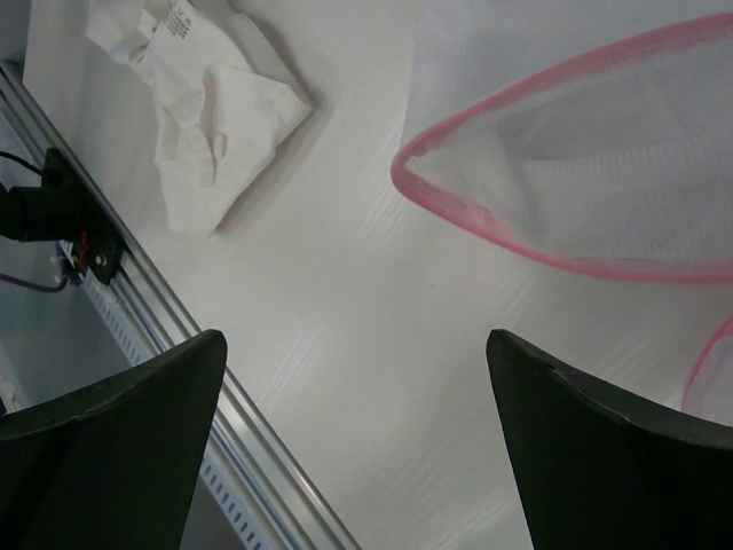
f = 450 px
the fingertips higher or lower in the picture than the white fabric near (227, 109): lower
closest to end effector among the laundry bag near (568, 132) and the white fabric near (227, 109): the laundry bag
